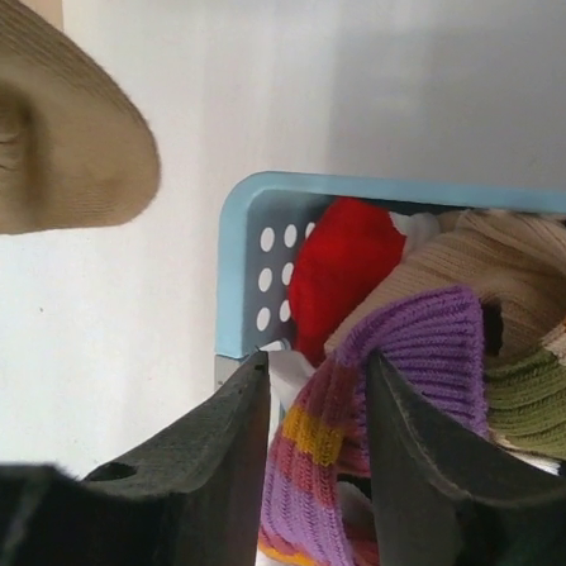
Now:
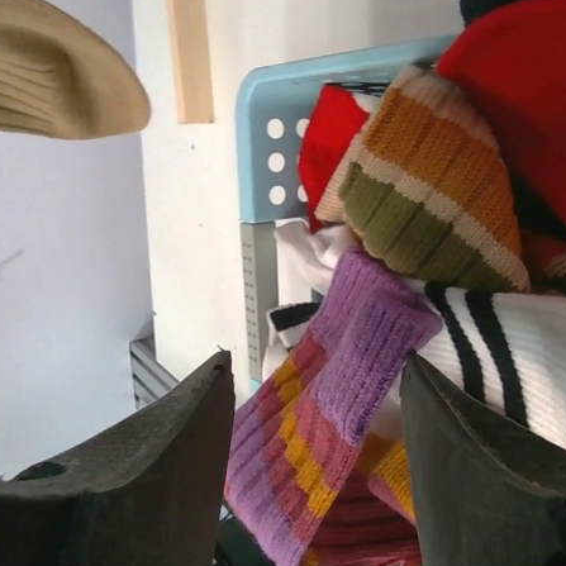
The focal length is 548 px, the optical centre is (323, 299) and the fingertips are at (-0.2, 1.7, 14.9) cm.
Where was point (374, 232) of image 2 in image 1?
[533, 416]
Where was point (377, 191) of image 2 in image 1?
[565, 381]
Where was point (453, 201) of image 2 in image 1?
out of view
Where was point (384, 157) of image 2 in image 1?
out of view
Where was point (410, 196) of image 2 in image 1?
out of view
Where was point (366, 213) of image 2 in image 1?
[533, 398]
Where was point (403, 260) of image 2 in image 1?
[555, 443]
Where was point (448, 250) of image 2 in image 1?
out of view
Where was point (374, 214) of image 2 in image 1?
[544, 400]
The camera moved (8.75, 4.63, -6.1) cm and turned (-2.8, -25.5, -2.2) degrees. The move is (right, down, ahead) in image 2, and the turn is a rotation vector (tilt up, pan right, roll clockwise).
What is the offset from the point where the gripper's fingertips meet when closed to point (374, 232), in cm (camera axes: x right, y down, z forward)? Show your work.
Match in image 1: (533, 416)
Lens distortion: small
Corrected for the turn = (533, 416) rotated by (2.8, 25.5, 2.2) degrees = (887, 440)
Disparity in x = 887 - 374 = 513 px
Pixels from centre = 887 - 323 = 564 px
Depth = (focal length · move right - pixels from centre · move ahead) / disparity = (548 · 8.75 - 564 · (-6.1)) / 513 = (4795 - (-3440.4)) / 513 = 8235.4 / 513 = 16.1 cm
Right of the camera = (x - centre x) · depth / focal length = (374 - 323) · 16.1 / 548 = 1.5 cm
Down from the camera = (y - centre y) · depth / focal length = (232 - 299) · 16.1 / 548 = -2.0 cm
From the fingertips = (right, down, depth) - fingertips = (1.5, -2.0, 16.1) - (-0.2, 1.7, 14.9) = (1.7, -3.7, 1.2) cm
Between the fingers? no
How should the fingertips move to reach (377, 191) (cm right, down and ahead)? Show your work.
Match in image 1: (565, 381)
Lens distortion: small
Corrected for the turn = (565, 381) rotated by (2.8, 25.5, 2.2) degrees = (951, 399)
Disparity in x = 951 - 377 = 574 px
Pixels from centre = 951 - 323 = 628 px
Depth = (focal length · move right - pixels from centre · move ahead) / disparity = (548 · 8.75 - 628 · (-6.1)) / 574 = (4795 - (-3830.8)) / 574 = 8625.8 / 574 = 15.0 cm
Right of the camera = (x - centre x) · depth / focal length = (377 - 323) · 15.0 / 548 = 1.5 cm
Down from the camera = (y - centre y) · depth / focal length = (191 - 299) · 15.0 / 548 = -3.0 cm
From the fingertips = (right, down, depth) - fingertips = (1.5, -3.0, 15.0) - (-0.2, 1.7, 14.9) = (1.7, -4.7, 0.1) cm
Between the fingers? no
